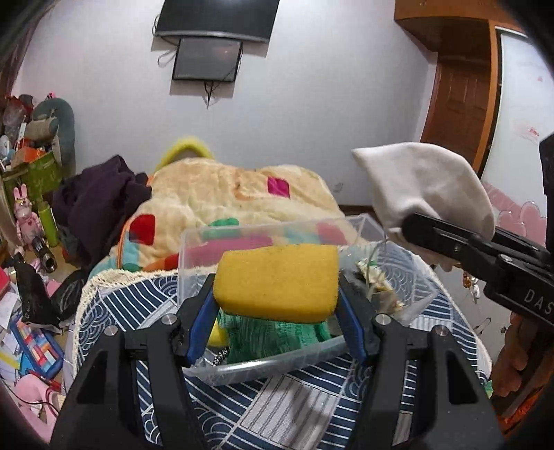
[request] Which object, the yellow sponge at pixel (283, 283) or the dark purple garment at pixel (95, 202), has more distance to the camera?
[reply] the dark purple garment
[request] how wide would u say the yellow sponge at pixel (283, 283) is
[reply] 3.9 centimetres
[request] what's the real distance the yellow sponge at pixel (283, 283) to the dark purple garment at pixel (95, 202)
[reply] 57.8 centimetres
